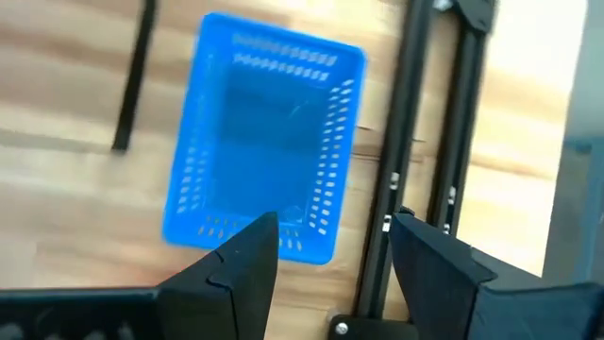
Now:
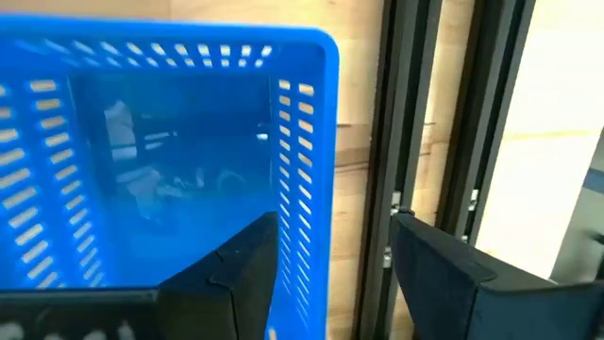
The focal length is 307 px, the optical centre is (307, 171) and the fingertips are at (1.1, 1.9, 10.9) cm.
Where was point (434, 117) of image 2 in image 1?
[424, 137]
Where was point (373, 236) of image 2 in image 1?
[376, 214]
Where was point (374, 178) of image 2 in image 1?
[381, 166]
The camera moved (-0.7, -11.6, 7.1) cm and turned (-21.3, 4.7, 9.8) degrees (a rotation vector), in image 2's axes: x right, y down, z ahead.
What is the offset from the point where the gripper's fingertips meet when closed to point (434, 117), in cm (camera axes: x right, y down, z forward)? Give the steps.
In image 1: (424, 137)
Lens distortion: small
With the camera's turn undone = (424, 137) rotated by (21.3, -4.7, -9.8) degrees = (391, -7)
Shift in y = -7 − 117 = -124 px
Pixels from centre = -7 − 171 = -178 px
Depth = (focal length × move down − pixels from centre × move ahead) ÷ shift = (307 × (-11.6) − (-178) × 7.1) ÷ (-124) = (-3561.2 − (-1263.8)) ÷ (-124) = -2297.4 ÷ (-124) = 18.5 cm
Right of the camera = (x − centre x) × depth ÷ focal length = (434 − 307) × 18.5 ÷ 307 = 7.7 cm
Down from the camera = (y − centre y) × depth ÷ focal length = (117 − 171) × 18.5 ÷ 307 = -3.3 cm
From the fingertips = (right, down, depth) − fingertips = (7.7, -3.3, 18.5) − (1.1, 1.9, 10.9) = (6.6, -5.2, 7.6) cm
Would closing now pinch that exact spot? no
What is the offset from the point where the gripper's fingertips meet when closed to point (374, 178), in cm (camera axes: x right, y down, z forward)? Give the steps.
In image 1: (381, 166)
Lens distortion: small
With the camera's turn undone = (381, 166) rotated by (21.3, -4.7, -9.8) degrees = (348, 35)
Shift in y = 35 − 178 = -143 px
Pixels from centre = 35 − 171 = -136 px
Depth = (focal length × move down − pixels from centre × move ahead) ÷ shift = (307 × (-11.6) − (-136) × 7.1) ÷ (-143) = (-3561.2 − (-965.6)) ÷ (-143) = -2595.6 ÷ (-143) = 18.2 cm
Right of the camera = (x − centre x) × depth ÷ focal length = (374 − 307) × 18.2 ÷ 307 = 4.0 cm
Down from the camera = (y − centre y) × depth ÷ focal length = (178 − 171) × 18.2 ÷ 307 = 0.4 cm
From the fingertips = (right, down, depth) − fingertips = (4.0, 0.4, 18.2) − (1.1, 1.9, 10.9) = (2.9, -1.5, 7.3) cm
Would closing now pinch that exact spot? no
